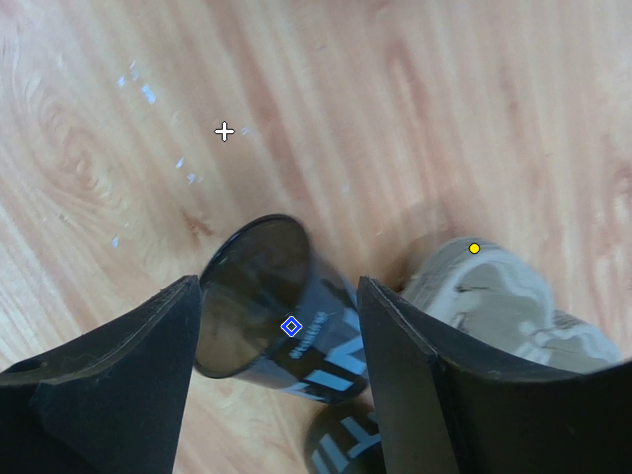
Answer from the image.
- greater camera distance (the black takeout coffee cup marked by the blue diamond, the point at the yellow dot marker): the point at the yellow dot marker
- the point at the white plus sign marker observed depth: 231 mm
